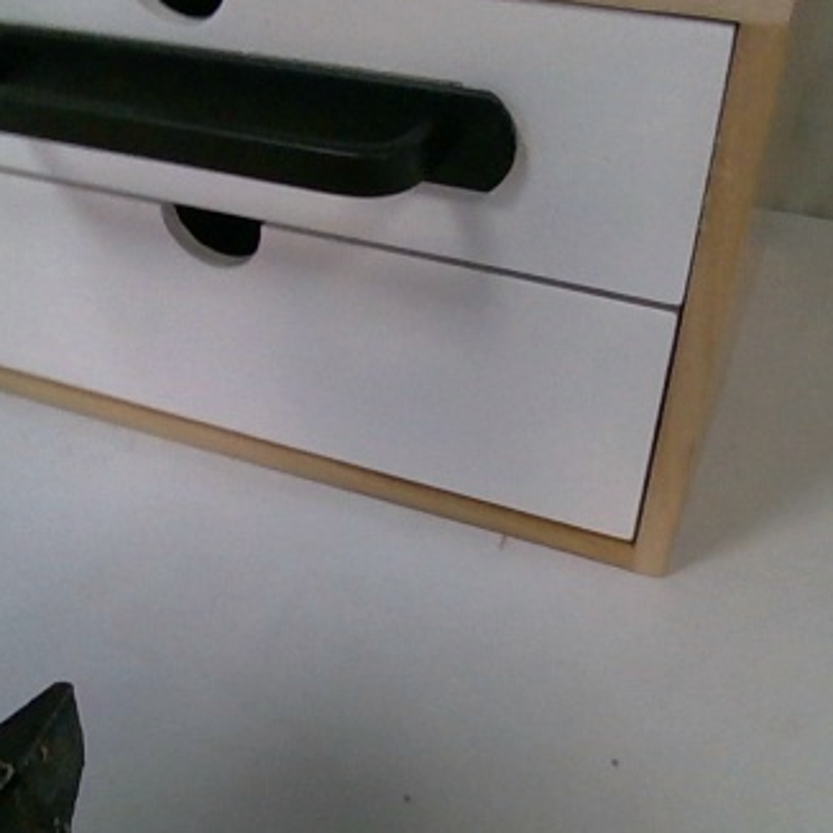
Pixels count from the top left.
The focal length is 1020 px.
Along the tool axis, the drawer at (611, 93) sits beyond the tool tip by 7.9 in.
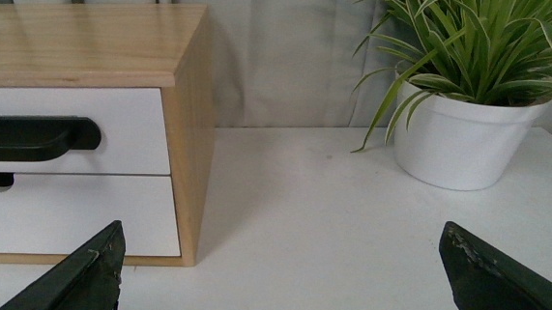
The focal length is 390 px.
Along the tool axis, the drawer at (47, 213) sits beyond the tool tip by 7.9 in.
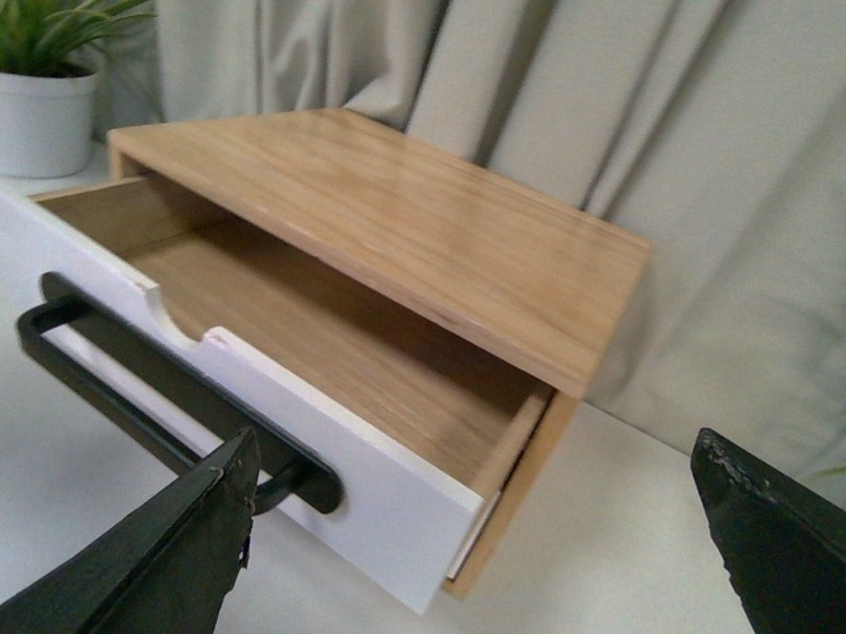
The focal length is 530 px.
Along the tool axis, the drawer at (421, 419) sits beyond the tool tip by 7.0 in.
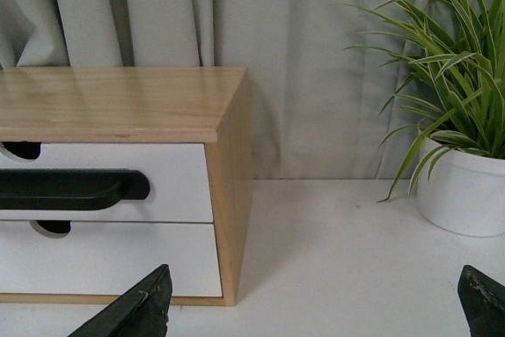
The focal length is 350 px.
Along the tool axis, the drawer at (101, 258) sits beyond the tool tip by 7.9 in.
